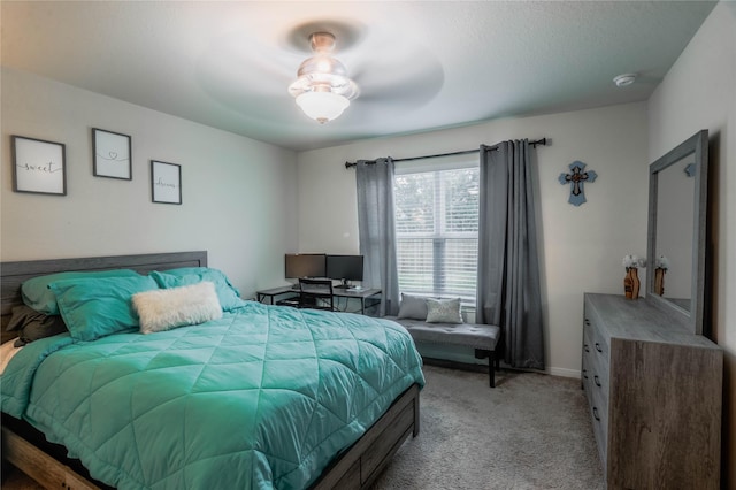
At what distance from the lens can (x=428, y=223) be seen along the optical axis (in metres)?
4.10

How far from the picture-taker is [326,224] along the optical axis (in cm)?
471

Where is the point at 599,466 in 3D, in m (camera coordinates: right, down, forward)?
(1.39, 1.32, 2.12)

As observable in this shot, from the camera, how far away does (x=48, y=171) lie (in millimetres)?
2525

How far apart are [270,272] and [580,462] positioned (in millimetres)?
3582

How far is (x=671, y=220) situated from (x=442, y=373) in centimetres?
230

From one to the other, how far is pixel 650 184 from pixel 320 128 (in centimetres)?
300

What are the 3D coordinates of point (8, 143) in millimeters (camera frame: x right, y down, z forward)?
(-2389, -677, 2359)

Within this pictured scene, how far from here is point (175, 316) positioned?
94.1 inches

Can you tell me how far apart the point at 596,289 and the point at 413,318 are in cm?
177

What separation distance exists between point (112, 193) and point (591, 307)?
387 centimetres

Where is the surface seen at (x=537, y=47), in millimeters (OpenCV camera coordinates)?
(1039, -1208, 2174)

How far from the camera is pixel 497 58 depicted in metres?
2.30

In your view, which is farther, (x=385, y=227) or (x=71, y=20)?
(x=385, y=227)

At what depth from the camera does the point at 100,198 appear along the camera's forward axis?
2822mm

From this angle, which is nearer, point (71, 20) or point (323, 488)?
point (323, 488)

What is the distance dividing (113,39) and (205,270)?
1.85 metres

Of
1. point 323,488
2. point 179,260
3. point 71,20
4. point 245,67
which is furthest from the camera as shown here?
point 179,260

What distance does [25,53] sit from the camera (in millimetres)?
2186

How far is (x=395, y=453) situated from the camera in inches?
87.0

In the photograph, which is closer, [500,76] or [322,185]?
[500,76]

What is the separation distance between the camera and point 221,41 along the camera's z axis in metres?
2.07

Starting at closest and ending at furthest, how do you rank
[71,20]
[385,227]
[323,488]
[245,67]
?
1. [323,488]
2. [71,20]
3. [245,67]
4. [385,227]
